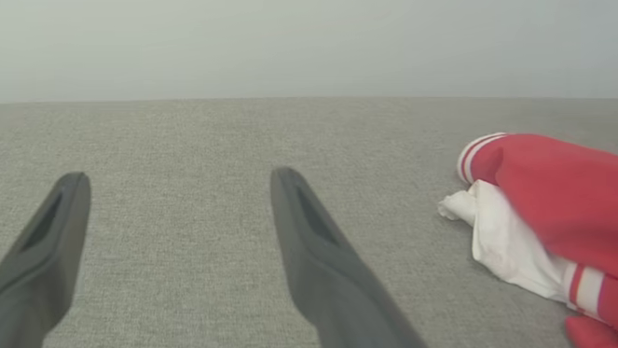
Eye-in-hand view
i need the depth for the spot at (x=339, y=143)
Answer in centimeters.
40.3cm
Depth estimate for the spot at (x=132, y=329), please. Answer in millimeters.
222mm
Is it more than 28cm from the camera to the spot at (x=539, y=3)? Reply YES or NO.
YES
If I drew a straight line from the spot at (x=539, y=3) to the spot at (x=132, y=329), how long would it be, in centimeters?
69.9cm
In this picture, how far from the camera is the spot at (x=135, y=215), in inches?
11.5in
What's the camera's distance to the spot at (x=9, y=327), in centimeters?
6.1cm
